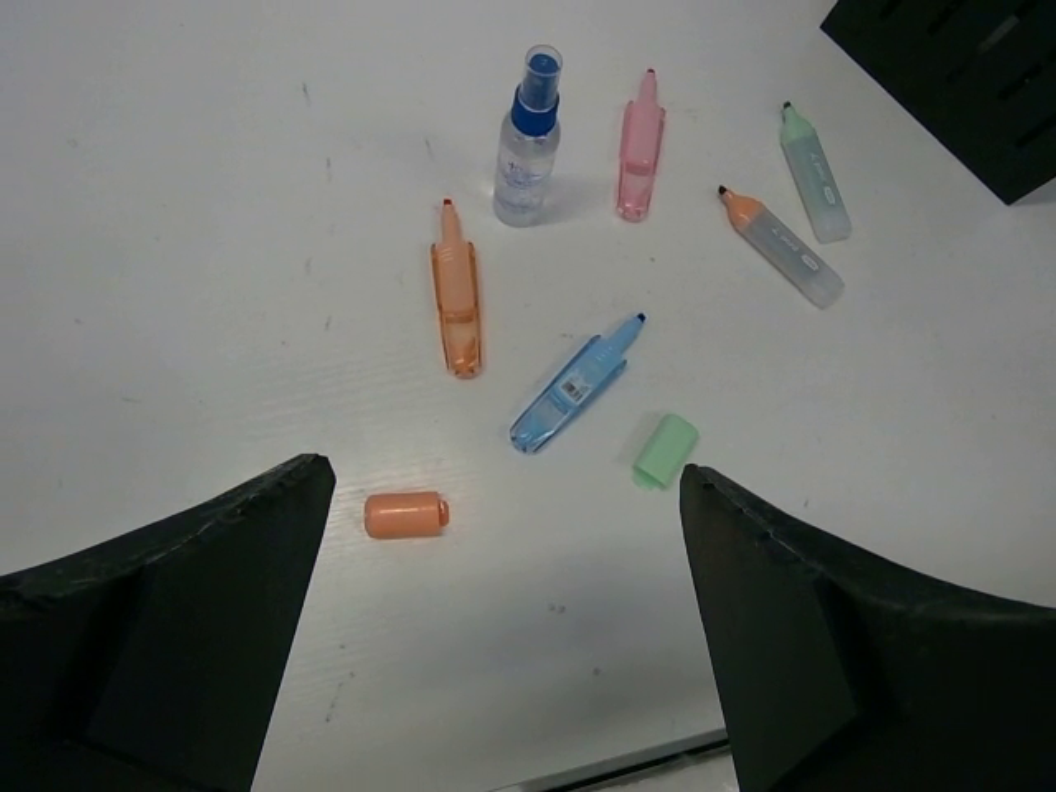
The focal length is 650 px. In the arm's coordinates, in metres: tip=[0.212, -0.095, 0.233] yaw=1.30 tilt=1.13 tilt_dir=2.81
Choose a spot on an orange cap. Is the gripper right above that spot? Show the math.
Orange cap: at (398, 515)
Spot straight below the gripper: (469, 528)
Gap right in the picture ≈ -0.039 m
Gap up in the picture ≈ 0.006 m
Picture right, in the arm's axes = (cos(yaw), sin(yaw)) = (cos(1.30), sin(1.30)) = (0.267, 0.964)
Picture up, in the arm's axes = (-sin(yaw), cos(yaw)) = (-0.964, 0.267)
Move = gap right × picture right + gap up × picture up = -0.039 × (0.267, 0.964) + 0.006 × (-0.964, 0.267) = (-0.016, -0.036) m
New position = tip + move = (0.212, -0.095) + (-0.016, -0.036) = (0.196, -0.131) m
Distance to move = √((-0.016)² + (-0.036)²) = 0.039 m
Lined up (within 0.02 m)? 0.039 ≥ 0.02, so no
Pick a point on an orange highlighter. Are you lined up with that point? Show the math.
Orange highlighter: at (452, 254)
Spot straight below the gripper: (469, 528)
Gap right in the picture ≈ -0.015 m
Gap up in the picture ≈ 0.160 m
Picture right, in the arm's axes = (cos(yaw), sin(yaw)) = (cos(1.30), sin(1.30)) = (0.267, 0.964)
Picture up, in the arm's axes = (-sin(yaw), cos(yaw)) = (-0.964, 0.267)
Move = gap right × picture right + gap up × picture up = -0.015 × (0.267, 0.964) + 0.160 × (-0.964, 0.267) = (-0.158, 0.028) m
New position = tip + move = (0.212, -0.095) + (-0.158, 0.028) = (0.054, -0.067) m
Distance to move = √((-0.158)² + 0.028²) = 0.160 m
Lined up (within 0.02 m)? 0.160 ≥ 0.02, so no
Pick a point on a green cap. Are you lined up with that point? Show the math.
Green cap: at (672, 441)
Spot straight below the gripper: (469, 528)
Gap right in the picture ≈ 0.115 m
Gap up in the picture ≈ 0.051 m
Picture right, in the arm's axes = (cos(yaw), sin(yaw)) = (cos(1.30), sin(1.30)) = (0.267, 0.964)
Picture up, in the arm's axes = (-sin(yaw), cos(yaw)) = (-0.964, 0.267)
Move = gap right × picture right + gap up × picture up = 0.115 × (0.267, 0.964) + 0.051 × (-0.964, 0.267) = (-0.018, 0.124) m
New position = tip + move = (0.212, -0.095) + (-0.018, 0.124) = (0.194, 0.029) m
Distance to move = √((-0.018)² + 0.124²) = 0.125 m
Lined up (within 0.02 m)? 0.125 ≥ 0.02, so no
